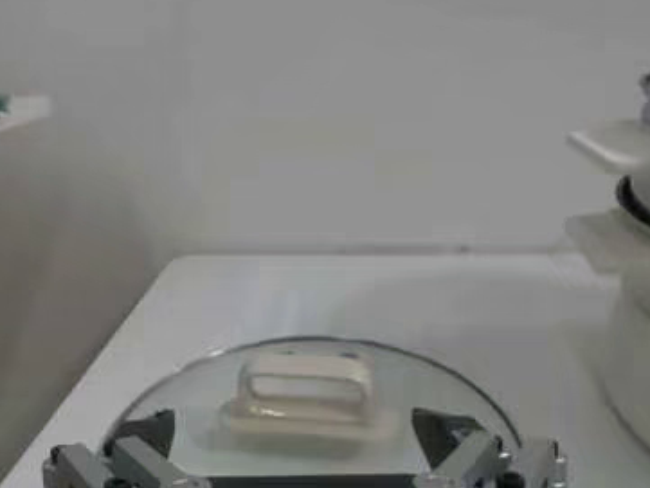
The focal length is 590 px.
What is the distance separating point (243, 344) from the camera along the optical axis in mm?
520

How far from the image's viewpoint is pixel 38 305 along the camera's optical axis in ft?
2.565

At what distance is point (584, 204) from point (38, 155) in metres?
0.644

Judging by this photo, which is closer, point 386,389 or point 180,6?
point 386,389

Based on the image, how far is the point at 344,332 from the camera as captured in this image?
54.4 cm

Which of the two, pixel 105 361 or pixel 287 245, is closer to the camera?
pixel 105 361

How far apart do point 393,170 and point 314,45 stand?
0.161 metres

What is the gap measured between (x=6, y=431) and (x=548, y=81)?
0.891 m

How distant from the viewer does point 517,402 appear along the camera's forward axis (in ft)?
1.453

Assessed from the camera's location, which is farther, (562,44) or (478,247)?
(478,247)

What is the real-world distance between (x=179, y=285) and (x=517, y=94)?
41.4 centimetres

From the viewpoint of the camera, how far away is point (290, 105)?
2.200ft

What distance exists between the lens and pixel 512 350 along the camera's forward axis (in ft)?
1.670

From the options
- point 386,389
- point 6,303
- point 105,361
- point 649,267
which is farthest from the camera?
point 6,303

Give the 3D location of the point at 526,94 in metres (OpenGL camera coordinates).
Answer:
(0.207, 0.154, -0.650)

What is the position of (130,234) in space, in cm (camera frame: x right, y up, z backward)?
(-25.0, 1.2, -73.8)

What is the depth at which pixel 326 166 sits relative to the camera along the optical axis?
0.692 meters

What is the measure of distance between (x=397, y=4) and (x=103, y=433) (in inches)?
19.52

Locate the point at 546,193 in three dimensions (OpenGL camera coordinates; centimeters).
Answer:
(24.2, 5.5, -68.6)

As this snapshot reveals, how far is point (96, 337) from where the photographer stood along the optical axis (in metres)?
0.793

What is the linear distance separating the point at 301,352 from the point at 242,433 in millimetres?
112

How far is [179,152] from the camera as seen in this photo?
27.44 inches

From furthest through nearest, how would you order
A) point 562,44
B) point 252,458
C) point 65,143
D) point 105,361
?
1. point 65,143
2. point 562,44
3. point 105,361
4. point 252,458
